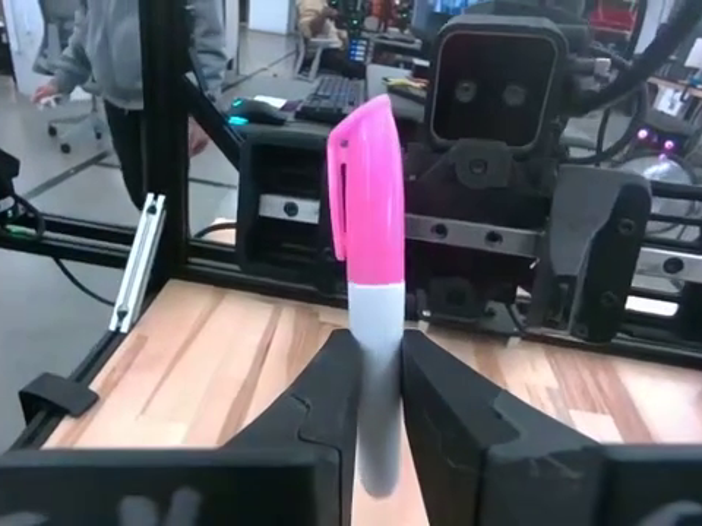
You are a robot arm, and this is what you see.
The straight-line distance between point <72, 142> and the pink-capped marker at <364, 219> is 351 cm.
Seen from the camera, the pink-capped marker at <364, 219> lies at a depth of 10 cm.
The distance from the camera to point <72, 142> is 301 cm.
Point <6, 408> lies at roughly 132 cm from the camera.
The scene depth at point <199, 307> is 53 cm.
